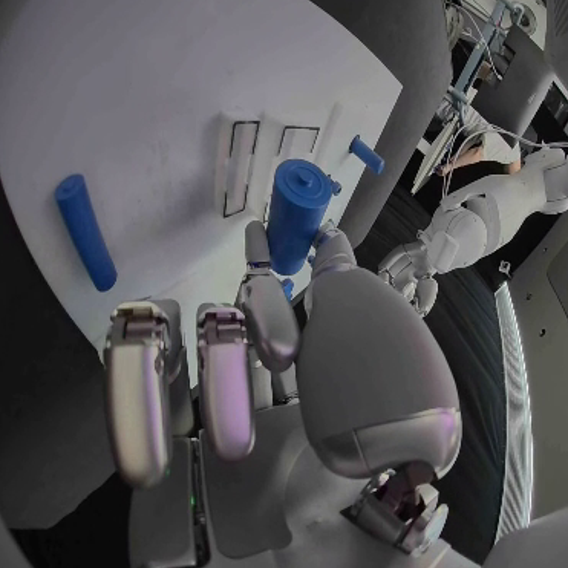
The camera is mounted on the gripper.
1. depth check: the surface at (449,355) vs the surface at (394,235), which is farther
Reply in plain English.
The farther one is the surface at (394,235).
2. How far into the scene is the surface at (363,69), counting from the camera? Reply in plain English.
The surface at (363,69) sits about 149 millimetres away.
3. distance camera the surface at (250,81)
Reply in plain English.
About 99 millimetres.
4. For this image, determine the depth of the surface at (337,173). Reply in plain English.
It's 241 millimetres away.
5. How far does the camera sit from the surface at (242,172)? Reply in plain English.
I'd estimate 127 millimetres.
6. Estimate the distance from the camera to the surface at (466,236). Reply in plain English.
Somewhere near 250 millimetres.
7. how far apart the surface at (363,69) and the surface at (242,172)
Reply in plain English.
They're about 151 millimetres apart.
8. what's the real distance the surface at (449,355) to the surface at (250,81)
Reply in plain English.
Roughly 1414 millimetres in a straight line.
